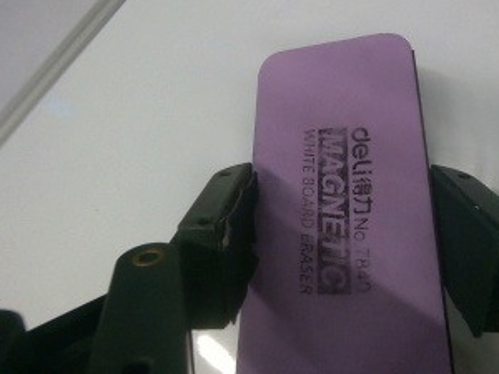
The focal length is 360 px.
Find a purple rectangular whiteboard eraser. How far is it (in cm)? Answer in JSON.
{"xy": [341, 313], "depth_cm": 7.8}
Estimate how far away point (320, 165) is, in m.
0.09
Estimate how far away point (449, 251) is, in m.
0.08
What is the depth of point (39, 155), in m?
0.18
